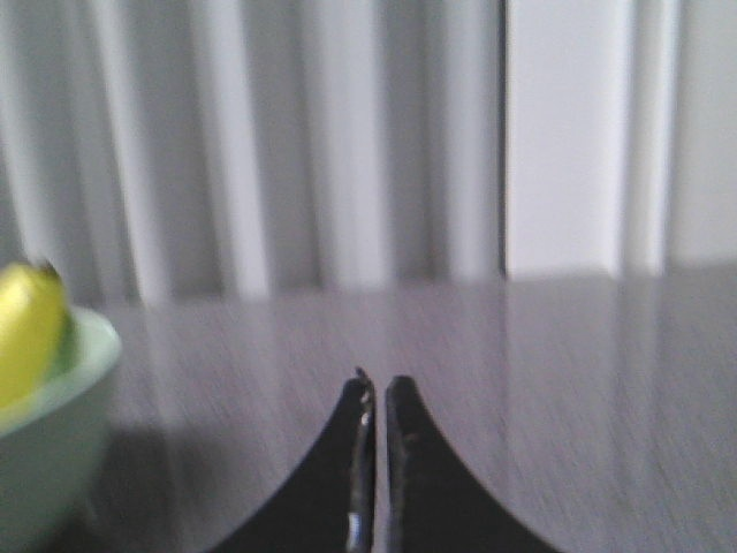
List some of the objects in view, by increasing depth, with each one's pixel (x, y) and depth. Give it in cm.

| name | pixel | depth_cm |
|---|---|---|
| green bowl | [51, 455] | 20.6 |
| yellow banana | [32, 300] | 30.4 |
| white curtain | [158, 151] | 64.7 |

